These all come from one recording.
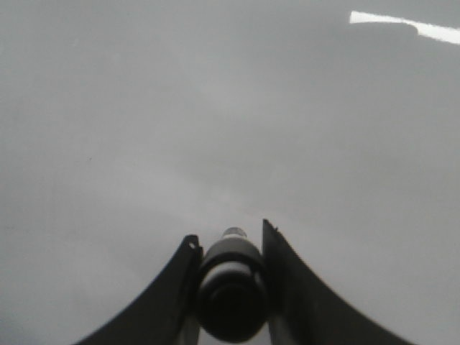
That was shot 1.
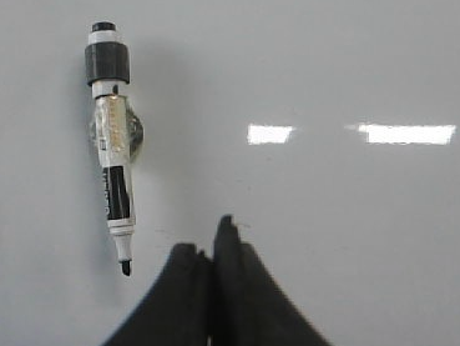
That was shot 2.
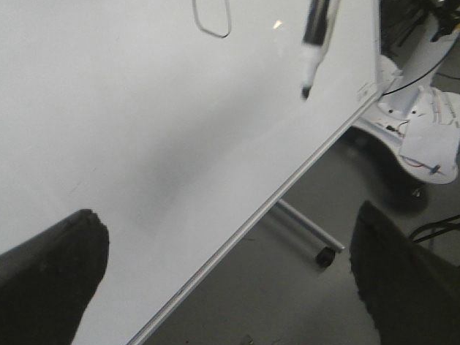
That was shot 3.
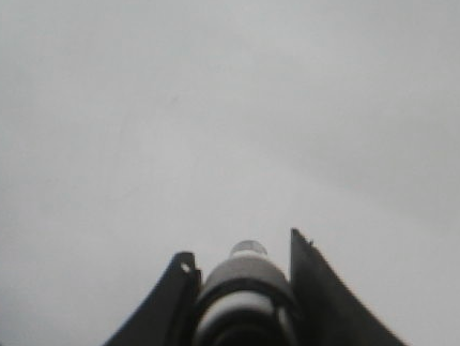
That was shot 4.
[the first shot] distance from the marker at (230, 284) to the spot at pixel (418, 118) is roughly eighteen centimetres
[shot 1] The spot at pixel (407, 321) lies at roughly twenty-four centimetres from the camera.
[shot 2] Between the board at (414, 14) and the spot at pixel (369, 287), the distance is sixteen centimetres.
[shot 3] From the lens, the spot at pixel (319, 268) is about one hundred twenty-nine centimetres away.
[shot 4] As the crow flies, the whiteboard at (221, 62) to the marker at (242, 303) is twenty-seven centimetres.
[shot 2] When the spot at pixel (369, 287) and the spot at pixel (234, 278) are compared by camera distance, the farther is the spot at pixel (369, 287).
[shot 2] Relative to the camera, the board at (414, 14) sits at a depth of thirty-six centimetres.
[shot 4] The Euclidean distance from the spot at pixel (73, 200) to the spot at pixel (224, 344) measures thirty-six centimetres.
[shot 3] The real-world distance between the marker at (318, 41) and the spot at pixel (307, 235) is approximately one hundred twenty-four centimetres.
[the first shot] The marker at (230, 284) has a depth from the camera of nine centimetres.
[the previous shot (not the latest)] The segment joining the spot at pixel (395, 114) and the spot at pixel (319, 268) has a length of eighty-two centimetres.
